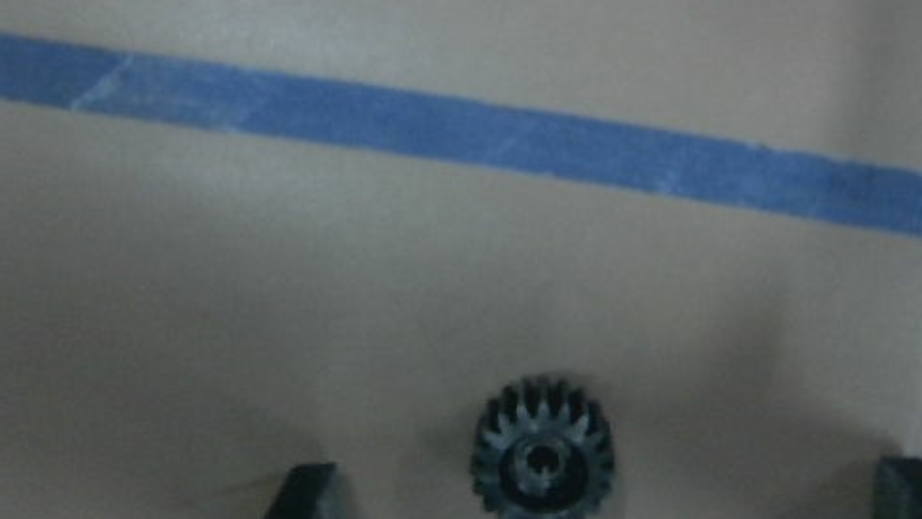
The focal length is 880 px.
- the small black bearing gear near (546, 459) left-right offset relative to the gripper: 10 mm to the left
- Image up/down needed from the tool axis for the small black bearing gear near (546, 459): up
